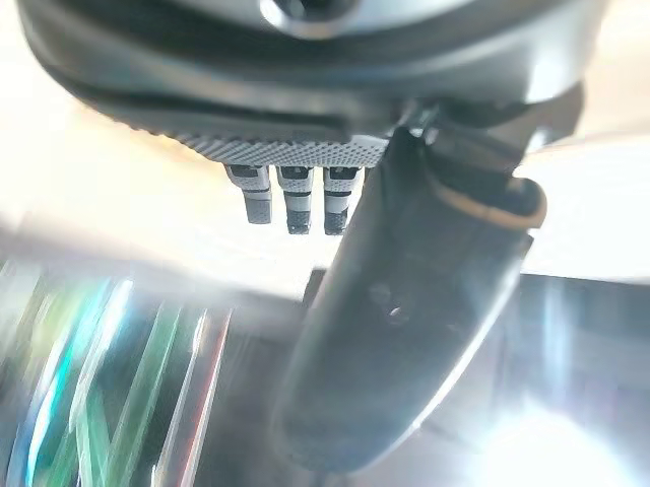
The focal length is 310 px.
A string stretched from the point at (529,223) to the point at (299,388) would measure 5 cm.
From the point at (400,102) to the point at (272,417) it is 7 cm.
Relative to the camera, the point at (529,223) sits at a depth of 5 cm.
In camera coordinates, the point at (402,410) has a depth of 6 cm.
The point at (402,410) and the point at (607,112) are 20 cm apart.
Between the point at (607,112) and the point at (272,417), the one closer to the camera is the point at (272,417).
